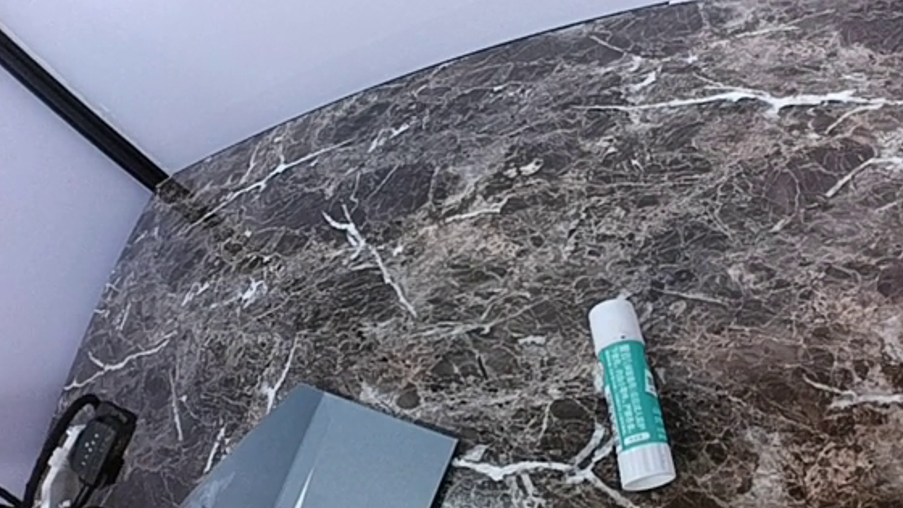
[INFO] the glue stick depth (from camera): 21.8 centimeters
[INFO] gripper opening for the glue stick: 2.2 centimeters
